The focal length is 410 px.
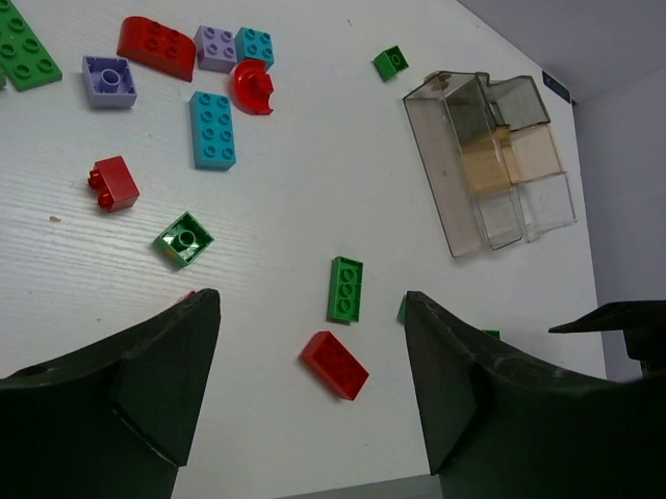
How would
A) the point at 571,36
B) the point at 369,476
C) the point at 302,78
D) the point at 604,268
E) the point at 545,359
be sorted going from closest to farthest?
the point at 369,476, the point at 302,78, the point at 545,359, the point at 571,36, the point at 604,268

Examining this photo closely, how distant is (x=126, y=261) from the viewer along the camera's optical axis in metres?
0.32

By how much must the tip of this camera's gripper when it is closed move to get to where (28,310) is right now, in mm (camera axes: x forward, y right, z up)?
(126, -197, -22)

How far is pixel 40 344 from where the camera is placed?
0.904 ft

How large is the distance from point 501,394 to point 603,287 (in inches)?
35.45

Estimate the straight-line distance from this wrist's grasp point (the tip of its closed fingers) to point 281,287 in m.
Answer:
0.24

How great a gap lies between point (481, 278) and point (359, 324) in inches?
8.97

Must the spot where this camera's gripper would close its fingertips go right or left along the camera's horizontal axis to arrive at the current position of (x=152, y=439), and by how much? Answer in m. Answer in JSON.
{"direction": "left", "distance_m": 0.035}

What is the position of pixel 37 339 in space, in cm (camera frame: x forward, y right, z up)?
(27.5, -19.6, -5.9)

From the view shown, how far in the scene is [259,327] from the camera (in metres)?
0.37

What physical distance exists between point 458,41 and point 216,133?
48.0 cm

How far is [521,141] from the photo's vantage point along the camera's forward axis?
659 mm

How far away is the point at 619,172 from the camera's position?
0.81 metres

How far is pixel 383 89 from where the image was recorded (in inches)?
20.50

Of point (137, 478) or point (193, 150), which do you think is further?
point (193, 150)

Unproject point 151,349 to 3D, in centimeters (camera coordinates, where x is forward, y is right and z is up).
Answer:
(9.3, -4.0, -2.2)

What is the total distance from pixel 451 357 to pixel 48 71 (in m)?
0.35

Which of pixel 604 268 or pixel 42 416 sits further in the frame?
pixel 604 268

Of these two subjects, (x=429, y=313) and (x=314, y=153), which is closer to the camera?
(x=429, y=313)

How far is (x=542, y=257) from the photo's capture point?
2.195 ft

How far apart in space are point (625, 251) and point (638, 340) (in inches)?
18.24

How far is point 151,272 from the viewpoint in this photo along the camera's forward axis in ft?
1.07

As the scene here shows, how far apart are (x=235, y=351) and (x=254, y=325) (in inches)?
1.10

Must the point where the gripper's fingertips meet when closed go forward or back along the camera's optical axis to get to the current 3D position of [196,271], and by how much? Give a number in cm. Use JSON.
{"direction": "forward", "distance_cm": 19.6}

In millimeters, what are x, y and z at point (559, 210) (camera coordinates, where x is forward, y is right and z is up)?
(637, 368, 68)

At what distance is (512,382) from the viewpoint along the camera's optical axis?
0.218ft

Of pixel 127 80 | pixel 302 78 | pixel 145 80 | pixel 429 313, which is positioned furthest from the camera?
pixel 302 78
